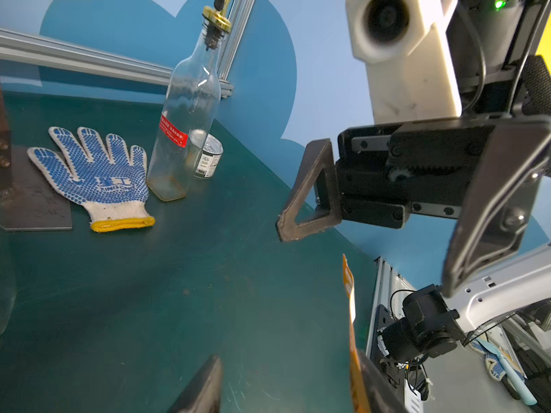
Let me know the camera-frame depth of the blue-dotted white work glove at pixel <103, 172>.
about 36.0 cm

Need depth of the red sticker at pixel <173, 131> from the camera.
about 34.0 cm

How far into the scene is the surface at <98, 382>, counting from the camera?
about 20.7 cm

